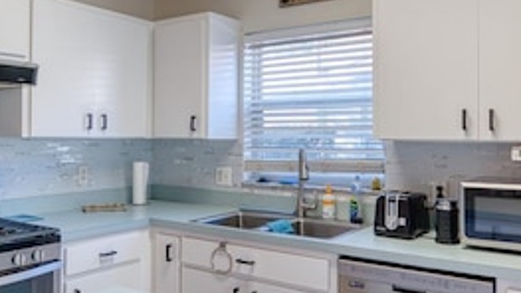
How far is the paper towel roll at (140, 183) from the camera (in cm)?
365.8
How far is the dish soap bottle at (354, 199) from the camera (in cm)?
298.0
